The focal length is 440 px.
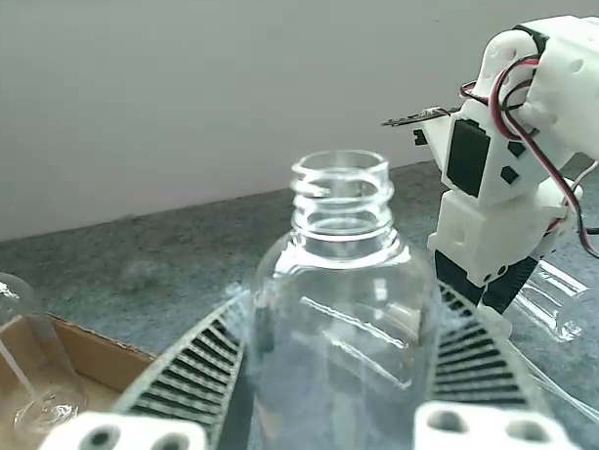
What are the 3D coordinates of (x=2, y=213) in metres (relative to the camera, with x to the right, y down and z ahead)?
(-0.279, -0.011, 0.415)

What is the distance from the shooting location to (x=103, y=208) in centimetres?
44.2

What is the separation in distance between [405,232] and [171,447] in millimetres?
353

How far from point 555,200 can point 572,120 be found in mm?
68

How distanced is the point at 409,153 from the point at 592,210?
7.52 inches

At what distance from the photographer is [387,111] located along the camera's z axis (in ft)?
1.579

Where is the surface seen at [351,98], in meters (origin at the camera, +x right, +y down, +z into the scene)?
(0.054, -0.132, 0.461)

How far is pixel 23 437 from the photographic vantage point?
0.241 meters

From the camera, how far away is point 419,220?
1.381 ft

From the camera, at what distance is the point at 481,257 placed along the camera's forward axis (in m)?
0.239

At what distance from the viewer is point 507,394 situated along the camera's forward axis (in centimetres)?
8.5

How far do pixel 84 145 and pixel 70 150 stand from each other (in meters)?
0.013

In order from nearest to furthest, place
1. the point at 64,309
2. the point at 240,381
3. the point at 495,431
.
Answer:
1. the point at 495,431
2. the point at 240,381
3. the point at 64,309

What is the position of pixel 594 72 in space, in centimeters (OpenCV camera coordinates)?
(11.1, -5.7, 16.6)

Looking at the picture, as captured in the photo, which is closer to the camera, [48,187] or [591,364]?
[591,364]

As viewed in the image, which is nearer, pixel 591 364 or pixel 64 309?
pixel 591 364

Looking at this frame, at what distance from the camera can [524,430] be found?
2.96 inches

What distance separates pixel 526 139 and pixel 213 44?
29.1cm

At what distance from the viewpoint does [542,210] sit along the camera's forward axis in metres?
0.232

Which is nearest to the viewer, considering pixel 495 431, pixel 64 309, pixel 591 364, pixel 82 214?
pixel 495 431

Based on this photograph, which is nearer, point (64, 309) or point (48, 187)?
point (64, 309)

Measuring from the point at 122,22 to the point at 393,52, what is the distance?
0.255 meters

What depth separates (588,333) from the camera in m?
0.287
